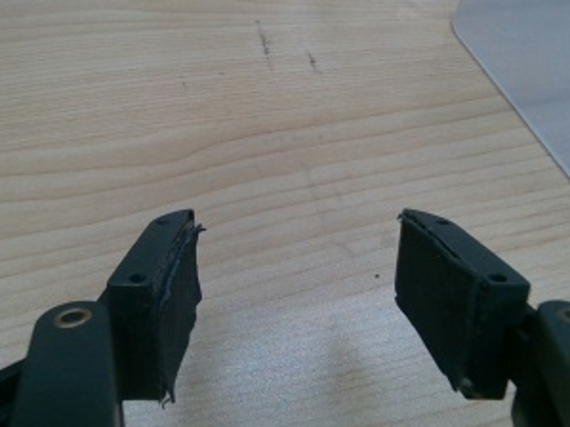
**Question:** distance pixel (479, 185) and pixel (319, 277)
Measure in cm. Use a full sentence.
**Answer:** Going straight from pixel (479, 185) to pixel (319, 277) covers 8.0cm.

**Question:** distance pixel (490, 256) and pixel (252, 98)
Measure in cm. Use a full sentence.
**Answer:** Going straight from pixel (490, 256) to pixel (252, 98) covers 13.9cm.

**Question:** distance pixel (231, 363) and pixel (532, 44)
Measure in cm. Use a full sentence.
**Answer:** Going straight from pixel (231, 363) to pixel (532, 44) covers 22.5cm.

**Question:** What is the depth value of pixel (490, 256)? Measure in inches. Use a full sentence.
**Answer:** Looking through the camera, pixel (490, 256) is about 3.2in away.

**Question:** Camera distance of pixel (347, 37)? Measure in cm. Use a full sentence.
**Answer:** Measured from the camera, pixel (347, 37) is 22.3cm away.

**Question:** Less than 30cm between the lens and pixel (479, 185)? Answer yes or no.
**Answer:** Yes.

